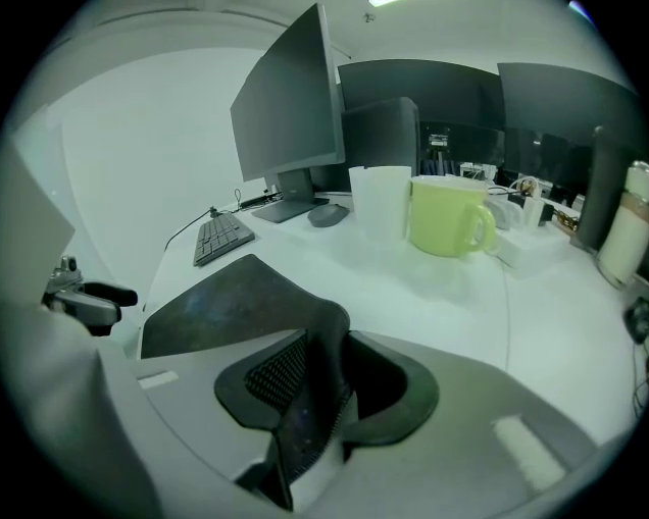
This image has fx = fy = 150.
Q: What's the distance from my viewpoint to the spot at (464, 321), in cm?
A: 9.6 centimetres
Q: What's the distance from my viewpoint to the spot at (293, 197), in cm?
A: 47.9 centimetres
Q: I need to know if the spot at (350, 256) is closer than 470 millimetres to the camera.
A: yep
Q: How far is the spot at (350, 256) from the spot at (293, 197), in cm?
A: 37.0 centimetres
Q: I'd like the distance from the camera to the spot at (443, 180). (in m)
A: 0.170 metres
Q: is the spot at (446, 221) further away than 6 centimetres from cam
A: yep
